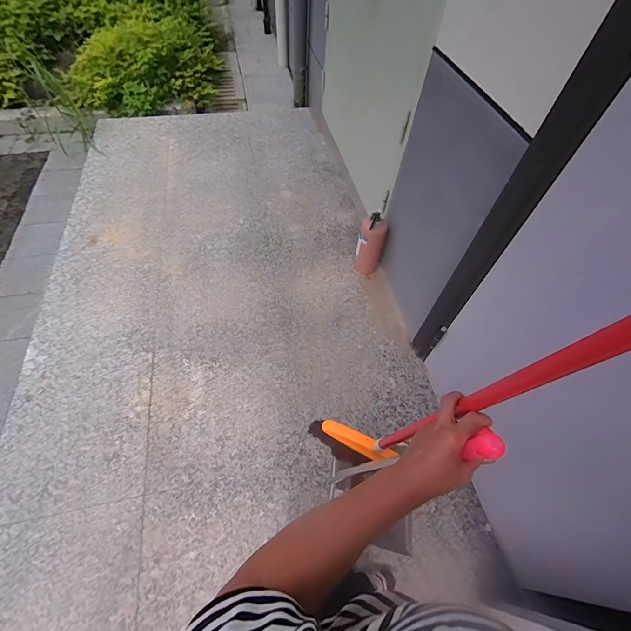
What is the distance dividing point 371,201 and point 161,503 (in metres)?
1.834

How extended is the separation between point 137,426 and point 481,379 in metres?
1.383

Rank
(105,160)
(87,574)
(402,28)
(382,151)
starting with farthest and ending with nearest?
(105,160) > (382,151) > (402,28) > (87,574)

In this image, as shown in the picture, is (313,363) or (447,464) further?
(313,363)

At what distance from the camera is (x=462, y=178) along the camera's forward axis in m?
1.140

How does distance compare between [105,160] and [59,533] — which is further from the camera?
[105,160]

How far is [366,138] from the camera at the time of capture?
201.0 cm

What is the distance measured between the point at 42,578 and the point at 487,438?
1496 millimetres

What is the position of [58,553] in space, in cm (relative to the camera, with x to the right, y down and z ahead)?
(-87.3, 81.2, 112.3)

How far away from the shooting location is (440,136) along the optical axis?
1141 millimetres

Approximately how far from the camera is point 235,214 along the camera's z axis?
2110 millimetres

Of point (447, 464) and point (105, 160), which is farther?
point (105, 160)

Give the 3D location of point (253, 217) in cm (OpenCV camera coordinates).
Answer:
(-39.2, -62.2, 209.5)

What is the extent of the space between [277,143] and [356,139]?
0.776 meters

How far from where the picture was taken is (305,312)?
67.27 inches

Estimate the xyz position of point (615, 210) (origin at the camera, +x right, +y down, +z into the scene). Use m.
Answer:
(0.584, -0.204, 0.643)

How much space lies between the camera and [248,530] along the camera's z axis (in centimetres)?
117.7

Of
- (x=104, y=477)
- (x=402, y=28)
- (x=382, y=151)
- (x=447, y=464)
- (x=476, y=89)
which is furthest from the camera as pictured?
(x=382, y=151)

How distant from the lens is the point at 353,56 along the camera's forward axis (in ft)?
6.282

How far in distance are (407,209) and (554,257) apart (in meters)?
0.771

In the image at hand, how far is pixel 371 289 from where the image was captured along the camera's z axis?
1.807 m

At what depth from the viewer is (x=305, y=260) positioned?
6.277 ft

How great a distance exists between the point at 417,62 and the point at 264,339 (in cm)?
145.4
